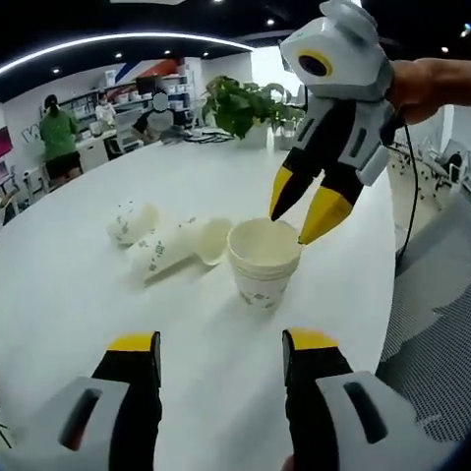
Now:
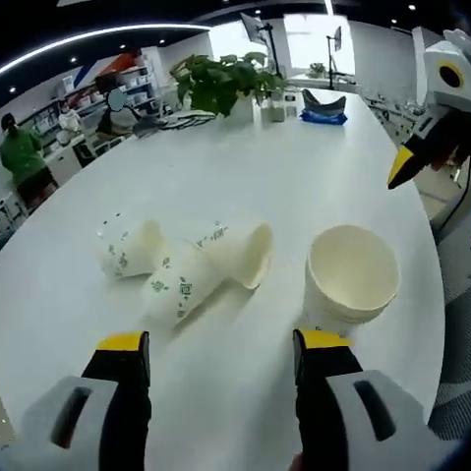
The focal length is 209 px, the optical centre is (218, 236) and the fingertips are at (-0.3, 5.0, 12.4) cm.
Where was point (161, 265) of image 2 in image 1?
[148, 232]
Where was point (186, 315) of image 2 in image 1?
[157, 271]
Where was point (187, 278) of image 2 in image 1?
[163, 243]
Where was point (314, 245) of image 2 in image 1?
[234, 230]
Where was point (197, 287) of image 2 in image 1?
[169, 253]
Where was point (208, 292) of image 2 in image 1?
[177, 260]
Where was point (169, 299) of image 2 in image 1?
[147, 255]
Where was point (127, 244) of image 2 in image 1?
[131, 217]
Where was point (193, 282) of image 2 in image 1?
[166, 247]
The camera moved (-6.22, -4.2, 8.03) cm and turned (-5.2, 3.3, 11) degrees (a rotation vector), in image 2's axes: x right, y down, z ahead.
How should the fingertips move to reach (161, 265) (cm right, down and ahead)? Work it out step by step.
Same point in image 1: (148, 232)
Lens distortion: small
Without the rotation = (148, 232) rotated by (5.2, -3.3, -11) degrees = (133, 228)
Parallax in y = 228 - 265 = -37 px
Pixels from centre = 228 - 236 = -8 px
Depth = (focal length · move down - pixels from centre · move ahead) / parallax = (209 · (-4.2) - (-8) · 8.03) / (-37) = (-877.8 - (-64.24)) / (-37) = -813.56 / (-37) = 22.0 cm
Right of the camera ≈ -6.2 cm
Down from the camera ≈ 3.2 cm
From the fingertips = (right, down, depth) - fingertips = (-6.2, 3.2, 22.0) - (-0.3, 5.0, 12.4) = (-5.9, -1.8, 9.6) cm
Would closing now pinch that exact spot? no
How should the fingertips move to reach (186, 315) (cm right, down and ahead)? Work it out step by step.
Same point in image 1: (157, 271)
Lens distortion: small
Without the rotation = (157, 271) rotated by (5.2, -3.3, -11) degrees = (151, 264)
Parallax in y = 264 - 315 = -51 px
Pixels from centre = 264 - 236 = 28 px
Depth = (focal length · move down - pixels from centre · move ahead) / parallax = (209 · (-4.2) - 28 · 8.03) / (-51) = (-877.8 - 224.84) / (-51) = -1102.64 / (-51) = 21.6 cm
Right of the camera ≈ -3.5 cm
Down from the camera ≈ 8.6 cm
From the fingertips = (right, down, depth) - fingertips = (-3.5, 8.6, 21.6) - (-0.3, 5.0, 12.4) = (-3.2, 3.6, 9.2) cm
Would closing now pinch that exact spot? no
